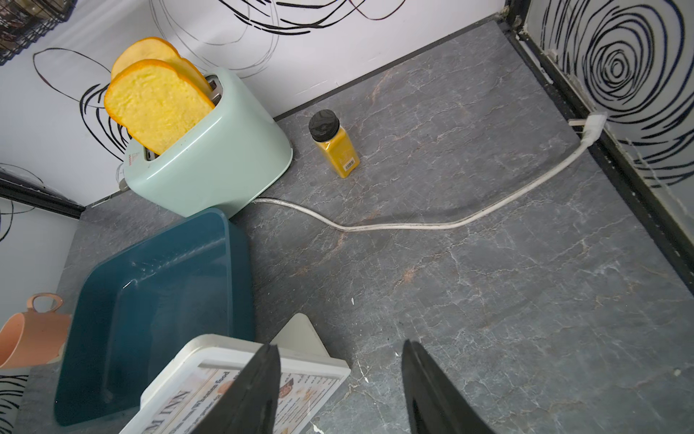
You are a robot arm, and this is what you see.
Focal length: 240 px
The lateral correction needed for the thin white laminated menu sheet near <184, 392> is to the left.
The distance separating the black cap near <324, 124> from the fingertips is 29.3 centimeters.
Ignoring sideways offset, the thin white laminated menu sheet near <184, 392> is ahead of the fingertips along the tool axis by 4.0 centimeters.
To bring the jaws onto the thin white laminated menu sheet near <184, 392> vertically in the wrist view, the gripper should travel 9.7 centimeters down.
